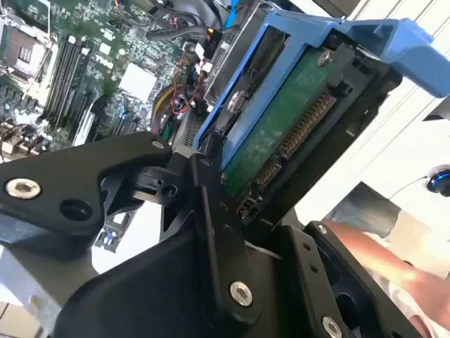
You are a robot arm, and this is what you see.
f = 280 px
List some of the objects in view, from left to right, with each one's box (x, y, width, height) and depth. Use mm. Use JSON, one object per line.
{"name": "green computer motherboard", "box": [0, 0, 184, 149], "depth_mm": 408}
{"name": "black round device", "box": [427, 170, 23, 27], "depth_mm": 622}

